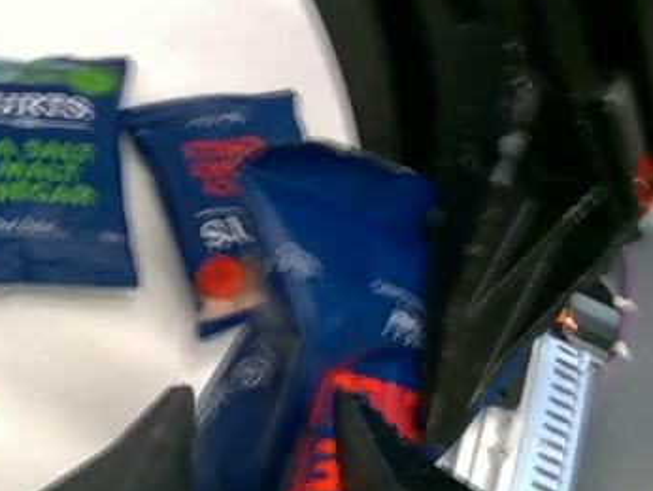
camera to pixel (604, 408) distance pls
Measure in centimeters. 53.9
In this photo, does pixel (38, 182) lie less than 70 centimeters from the point the shot was taken from? Yes or no? yes
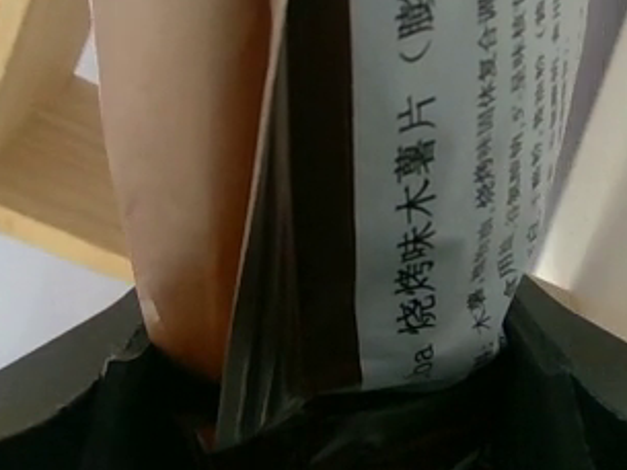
camera to pixel (114, 284) distance pls
Measure in centimeters. 69.7
In this photo, does pixel (502, 239) lie less than 5.4 centimeters from the point the shot was taken from? Yes or no? no
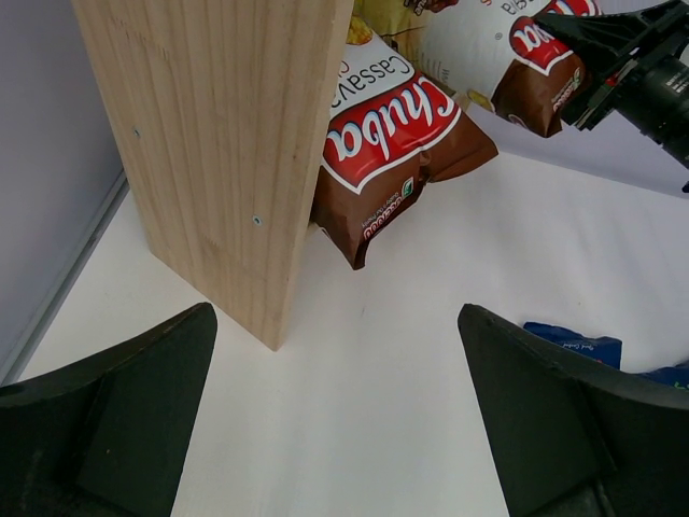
camera to pixel (450, 81) distance pls
Measure in centimeters. 39.0
In this photo, does pixel (466, 38) lie less than 83 centimeters from the point the shot was taken from? Yes or no? yes
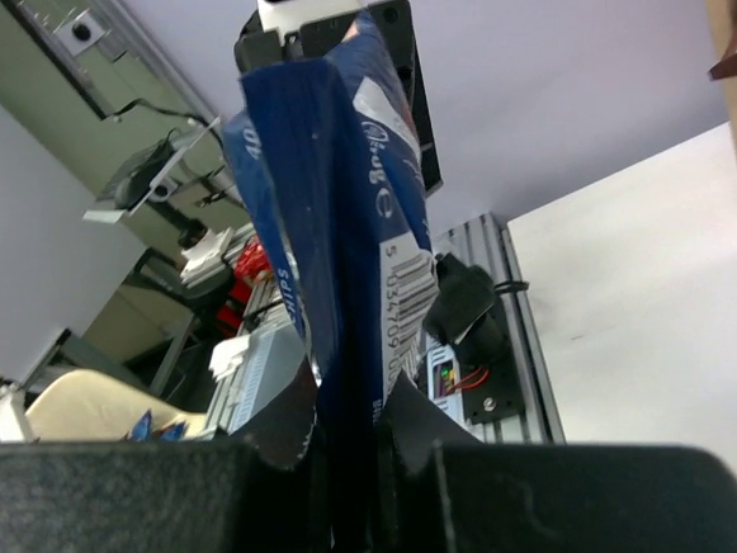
camera to pixel (312, 469) distance pls
Measure in centimeters. 7.2
In this photo, does pixel (232, 422) lie less than 200 centimeters from the point the shot was taken from? Yes or no? yes
